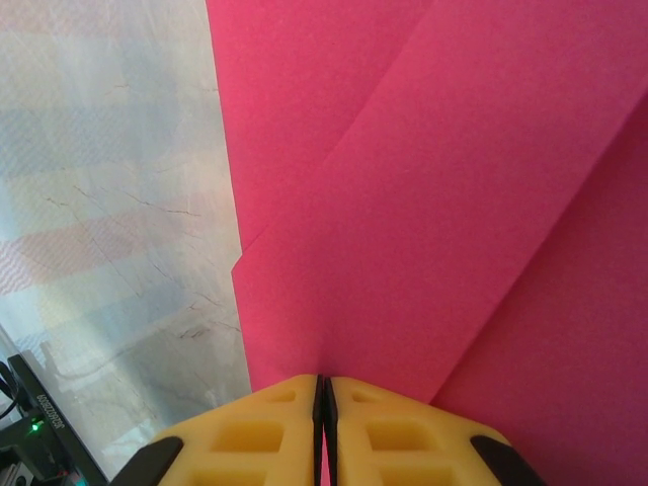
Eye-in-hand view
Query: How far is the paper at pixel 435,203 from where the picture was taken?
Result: I'd say 6.4 cm.
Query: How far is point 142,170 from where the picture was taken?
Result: I'd say 12.2 cm.
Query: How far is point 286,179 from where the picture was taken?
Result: I'd say 8.3 cm.
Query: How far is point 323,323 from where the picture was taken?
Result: I'd say 8.7 cm.
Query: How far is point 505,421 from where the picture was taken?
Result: I'd say 6.8 cm.
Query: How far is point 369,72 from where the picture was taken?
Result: I'd say 6.4 cm.
